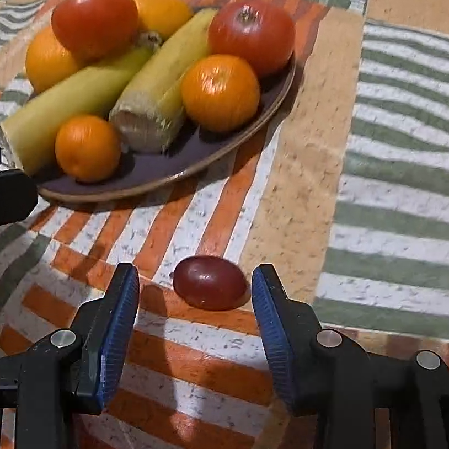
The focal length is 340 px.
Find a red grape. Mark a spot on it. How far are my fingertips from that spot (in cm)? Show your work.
Where the fingertips would meet: at (195, 286), depth ≈ 12.9 cm
Red grape: at (211, 282), depth ≈ 11.9 cm
Ahead = object depth - fingertip depth = 11.9 - 12.9 = -1.0 cm
Right of the fingertips ≈ 0.6 cm
Down from the fingertips ≈ -0.4 cm
Total distance = √(ahead² + right² + down²) = √((-1.0)² + 0.6² + (-0.4)²) = 1.2 cm
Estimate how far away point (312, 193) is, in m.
0.15
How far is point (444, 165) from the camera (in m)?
0.13
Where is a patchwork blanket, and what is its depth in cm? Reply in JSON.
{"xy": [423, 135], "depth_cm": 14.6}
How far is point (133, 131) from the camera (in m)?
0.17
